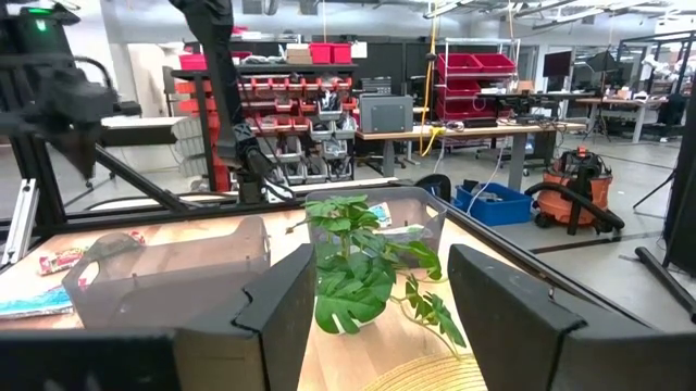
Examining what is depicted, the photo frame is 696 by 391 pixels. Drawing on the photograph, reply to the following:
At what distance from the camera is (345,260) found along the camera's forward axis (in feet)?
1.011

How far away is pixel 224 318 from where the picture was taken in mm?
61

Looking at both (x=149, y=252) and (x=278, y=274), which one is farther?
(x=149, y=252)

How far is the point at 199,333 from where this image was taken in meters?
0.039

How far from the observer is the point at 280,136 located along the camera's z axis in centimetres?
235.3

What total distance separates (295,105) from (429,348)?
2202 millimetres

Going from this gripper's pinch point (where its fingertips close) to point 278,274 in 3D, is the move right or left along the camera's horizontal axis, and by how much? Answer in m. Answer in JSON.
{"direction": "left", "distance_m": 0.027}

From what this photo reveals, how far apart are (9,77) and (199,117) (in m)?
2.183

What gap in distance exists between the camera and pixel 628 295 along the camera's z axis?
1799 millimetres

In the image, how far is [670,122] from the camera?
495.3cm

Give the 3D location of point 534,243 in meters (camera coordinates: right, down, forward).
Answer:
(1.254, 0.308, 2.372)

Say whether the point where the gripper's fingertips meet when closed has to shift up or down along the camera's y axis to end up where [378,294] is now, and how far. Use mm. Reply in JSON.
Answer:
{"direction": "down", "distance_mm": 63}

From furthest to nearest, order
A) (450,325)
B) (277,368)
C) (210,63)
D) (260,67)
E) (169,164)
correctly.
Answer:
(169,164), (260,67), (210,63), (450,325), (277,368)

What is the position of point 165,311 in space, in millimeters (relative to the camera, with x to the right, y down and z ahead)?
(-185, 114, 351)

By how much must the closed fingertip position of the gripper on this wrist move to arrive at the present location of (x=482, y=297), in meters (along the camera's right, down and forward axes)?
(0.022, 0.005, -0.024)

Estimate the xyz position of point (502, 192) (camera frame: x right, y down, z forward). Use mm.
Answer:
(1230, -45, 2811)

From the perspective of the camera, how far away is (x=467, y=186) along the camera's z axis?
3.096m

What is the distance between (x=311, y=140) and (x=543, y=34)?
14.183 ft

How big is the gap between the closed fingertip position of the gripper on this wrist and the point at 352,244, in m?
0.227

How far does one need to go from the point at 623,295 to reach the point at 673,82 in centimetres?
490.6

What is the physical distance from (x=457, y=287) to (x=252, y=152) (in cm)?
65.3

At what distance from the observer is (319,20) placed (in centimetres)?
444.2

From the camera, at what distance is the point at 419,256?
0.386 meters

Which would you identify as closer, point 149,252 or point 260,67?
point 149,252

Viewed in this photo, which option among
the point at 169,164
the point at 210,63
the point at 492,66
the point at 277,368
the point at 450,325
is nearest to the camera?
the point at 277,368

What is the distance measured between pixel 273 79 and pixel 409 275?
7.133 ft
